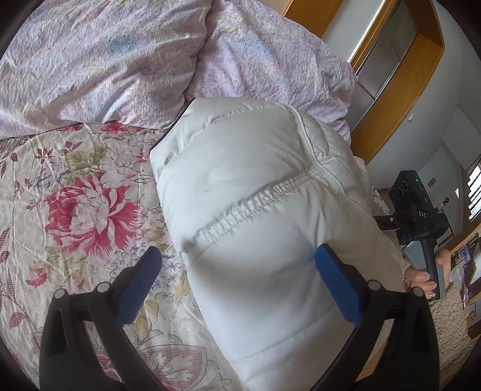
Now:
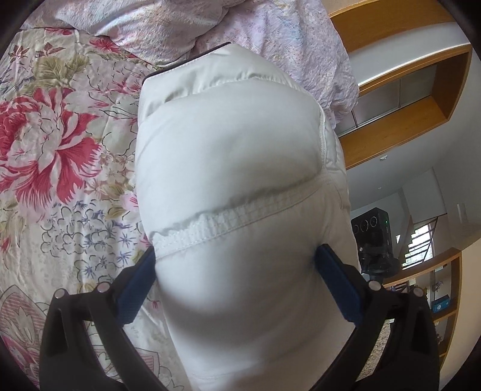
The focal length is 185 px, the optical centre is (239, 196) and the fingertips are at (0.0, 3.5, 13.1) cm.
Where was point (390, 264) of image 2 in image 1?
[434, 222]
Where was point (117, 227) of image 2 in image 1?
[165, 258]
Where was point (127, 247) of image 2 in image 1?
[174, 270]
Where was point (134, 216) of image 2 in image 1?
[176, 248]
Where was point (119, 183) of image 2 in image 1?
[160, 227]
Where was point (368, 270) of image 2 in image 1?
[415, 236]
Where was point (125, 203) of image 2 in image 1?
[167, 240]
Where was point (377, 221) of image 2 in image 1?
[407, 184]
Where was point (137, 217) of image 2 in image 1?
[175, 247]
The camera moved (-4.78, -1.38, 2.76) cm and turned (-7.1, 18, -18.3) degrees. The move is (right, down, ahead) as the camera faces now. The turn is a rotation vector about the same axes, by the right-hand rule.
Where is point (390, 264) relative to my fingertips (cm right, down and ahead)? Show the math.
Match in image 1: (434, 222)
Lens distortion: too large to triangulate
Estimated depth ≈ 19.6 cm
Right of the camera ≈ 22.9 cm
Down from the camera ≈ 10.3 cm
Offset = (right, down, depth) - fingertips = (22.9, 10.3, 19.6) - (0.0, 3.5, 13.1) = (22.9, 6.8, 6.5) cm
Between the fingers? no
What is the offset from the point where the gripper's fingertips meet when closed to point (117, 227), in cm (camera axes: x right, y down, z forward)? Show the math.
Match in image 1: (165, 258)
Lens distortion: too large to triangulate
Estimated depth ≈ 11.1 cm
Right of the camera ≈ -8.8 cm
Down from the camera ≈ 2.2 cm
Offset = (right, down, depth) - fingertips = (-8.8, 2.2, 11.1) - (0.0, 3.5, 13.1) = (-8.8, -1.3, -2.0) cm
Between the fingers? no
